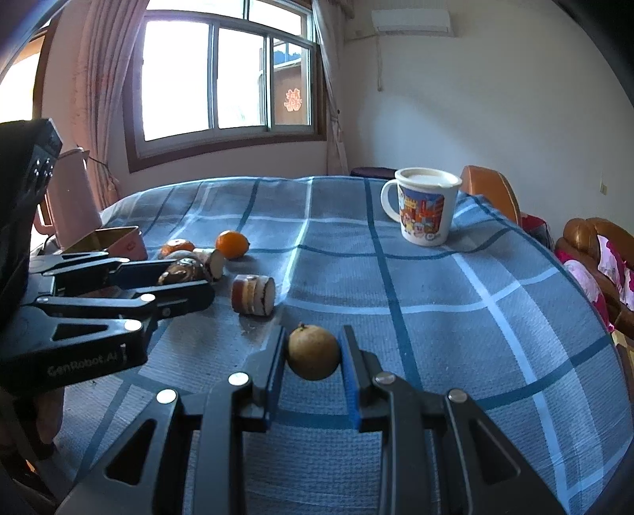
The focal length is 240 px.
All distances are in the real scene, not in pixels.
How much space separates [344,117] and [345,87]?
1.198ft

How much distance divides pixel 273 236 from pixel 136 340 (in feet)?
0.92

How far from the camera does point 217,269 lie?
251mm

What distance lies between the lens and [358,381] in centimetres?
7.7

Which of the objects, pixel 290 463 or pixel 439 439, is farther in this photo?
pixel 290 463

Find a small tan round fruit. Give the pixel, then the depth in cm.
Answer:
(314, 351), 10.1 cm

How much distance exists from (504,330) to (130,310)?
0.887ft

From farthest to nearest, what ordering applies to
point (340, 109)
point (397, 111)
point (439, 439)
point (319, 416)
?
point (340, 109) > point (397, 111) > point (319, 416) > point (439, 439)

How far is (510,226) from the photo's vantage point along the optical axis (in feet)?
0.81

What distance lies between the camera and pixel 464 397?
0.06 m

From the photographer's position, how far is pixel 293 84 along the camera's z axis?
71.01 inches

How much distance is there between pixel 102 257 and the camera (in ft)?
0.43

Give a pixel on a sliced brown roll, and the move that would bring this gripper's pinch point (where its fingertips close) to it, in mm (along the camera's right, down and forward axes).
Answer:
(254, 295), offset (-45, -17, 61)

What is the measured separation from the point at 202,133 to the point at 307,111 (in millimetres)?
1206

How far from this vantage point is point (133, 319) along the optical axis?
89 mm

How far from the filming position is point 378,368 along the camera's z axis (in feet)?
0.29

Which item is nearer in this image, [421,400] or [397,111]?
[421,400]

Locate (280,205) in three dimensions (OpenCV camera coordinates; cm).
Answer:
(-5.1, -11.5, 41.3)

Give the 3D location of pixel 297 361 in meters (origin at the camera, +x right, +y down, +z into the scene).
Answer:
(-0.005, 0.040, 0.103)
